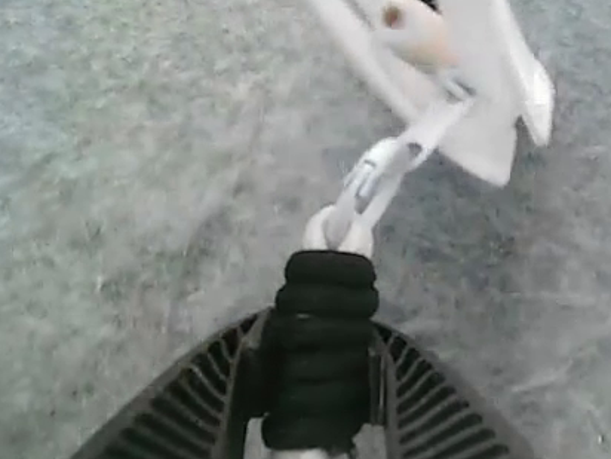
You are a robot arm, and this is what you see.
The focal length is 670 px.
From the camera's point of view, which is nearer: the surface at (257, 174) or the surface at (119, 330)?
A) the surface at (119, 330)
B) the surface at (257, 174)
A) the surface at (119, 330)
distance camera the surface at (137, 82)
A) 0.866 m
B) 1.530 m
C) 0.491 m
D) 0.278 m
D) 0.278 m
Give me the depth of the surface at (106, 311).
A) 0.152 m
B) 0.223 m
B) 0.223 m
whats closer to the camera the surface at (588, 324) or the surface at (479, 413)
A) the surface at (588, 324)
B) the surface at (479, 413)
B) the surface at (479, 413)
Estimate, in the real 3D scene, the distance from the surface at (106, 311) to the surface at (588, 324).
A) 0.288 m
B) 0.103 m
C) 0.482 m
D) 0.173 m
D) 0.173 m
